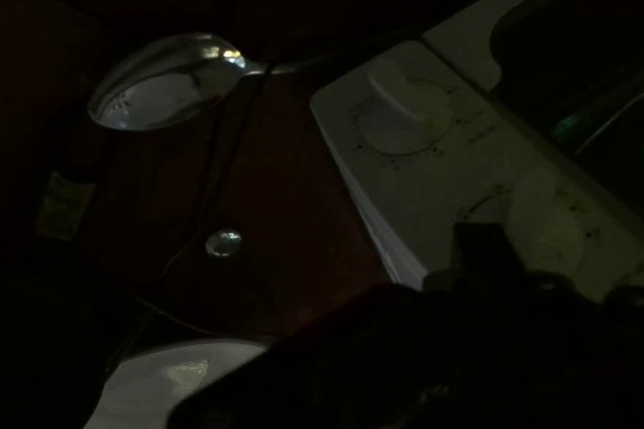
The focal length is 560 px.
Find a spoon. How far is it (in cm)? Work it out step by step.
Position in the image: (167, 82)
Edge pixels: (100, 126), (230, 43)
Size in pixels = √((230 − 100)² + (126 − 43)²) = 154 px
Physical size ≈ 5.9 cm
Depth = focal length × physical size ÷ size in pixels = 560 × 5.9 ÷ 154 = 21.5 cm
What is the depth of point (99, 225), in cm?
26.8
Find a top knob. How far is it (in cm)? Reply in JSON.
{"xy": [555, 237], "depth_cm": 18.1}
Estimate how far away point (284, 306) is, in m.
0.396
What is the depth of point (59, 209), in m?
0.226
